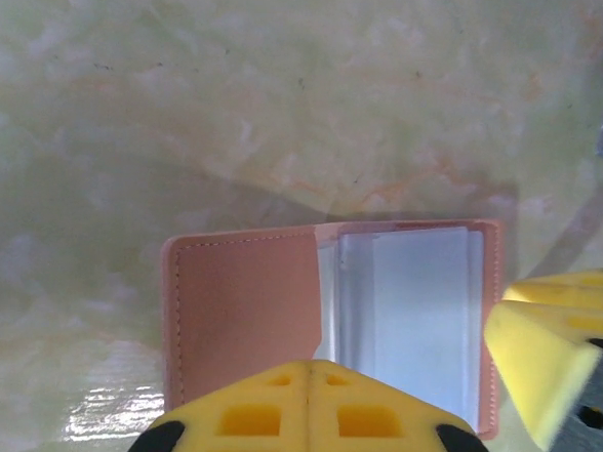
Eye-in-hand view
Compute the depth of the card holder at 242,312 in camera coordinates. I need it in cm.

14.2 cm

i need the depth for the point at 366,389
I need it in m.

0.076 m

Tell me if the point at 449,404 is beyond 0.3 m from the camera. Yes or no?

no

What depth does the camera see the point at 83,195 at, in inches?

5.1 in

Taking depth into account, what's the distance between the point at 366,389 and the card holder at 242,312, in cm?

7.4 cm

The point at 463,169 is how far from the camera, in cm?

18.0 cm

